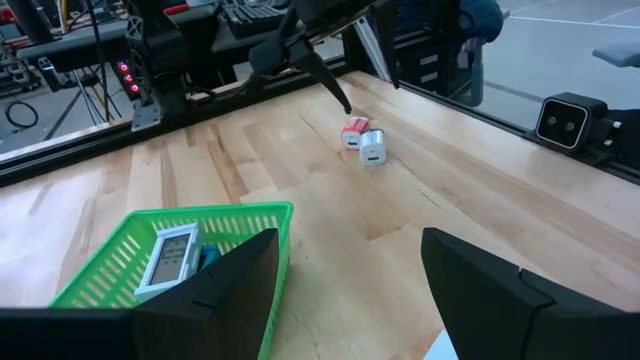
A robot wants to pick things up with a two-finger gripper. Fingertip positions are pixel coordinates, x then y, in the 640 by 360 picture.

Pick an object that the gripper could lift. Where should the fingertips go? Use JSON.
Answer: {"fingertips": [[353, 154], [395, 150]]}

